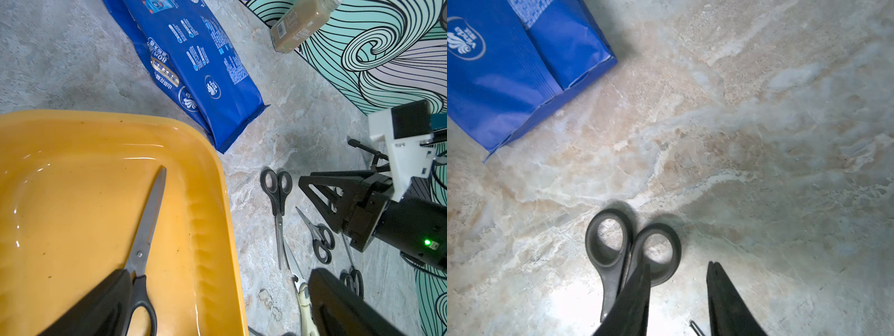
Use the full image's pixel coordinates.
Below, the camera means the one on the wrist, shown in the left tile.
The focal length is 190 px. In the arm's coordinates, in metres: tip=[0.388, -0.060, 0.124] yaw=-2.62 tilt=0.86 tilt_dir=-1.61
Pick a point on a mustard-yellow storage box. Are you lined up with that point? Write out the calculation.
Mustard-yellow storage box: at (41, 139)
Spot straight below the gripper: (161, 249)
Error right in the picture ~ -0.093 m
Error up in the picture ~ 0.075 m
Picture right, in the arm's axes = (cos(yaw), sin(yaw)) = (cos(-2.62), sin(-2.62)) = (-0.867, -0.498)
Picture up, in the arm's axes = (-sin(yaw), cos(yaw)) = (0.498, -0.867)
Move = error right * picture right + error up * picture up = -0.093 * (-0.867, -0.498) + 0.075 * (0.498, -0.867) = (0.118, -0.019) m
Target = tip + move = (0.388, -0.060) + (0.118, -0.019) = (0.506, -0.079) m
Distance to move = sqrt(0.118**2 + (-0.019)**2) = 0.120 m
Lined up (within 0.02 m)? 0.120 >= 0.02, so no
